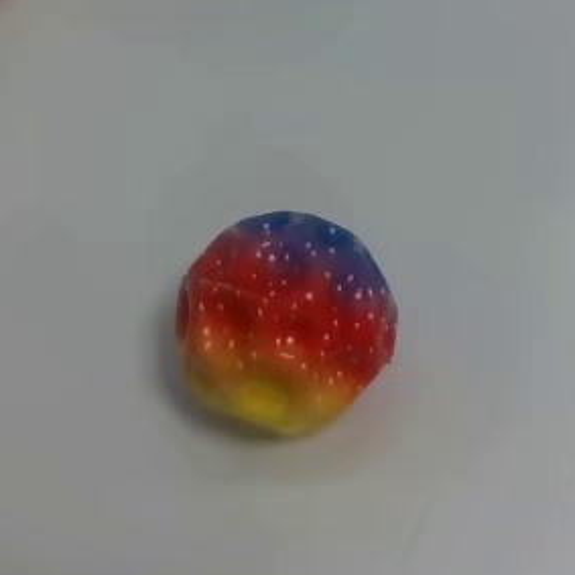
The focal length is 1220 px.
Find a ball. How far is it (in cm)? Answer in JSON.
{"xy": [285, 322], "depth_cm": 35.8}
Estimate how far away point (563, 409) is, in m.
0.397
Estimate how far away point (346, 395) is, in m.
0.372
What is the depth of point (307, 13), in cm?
50.0
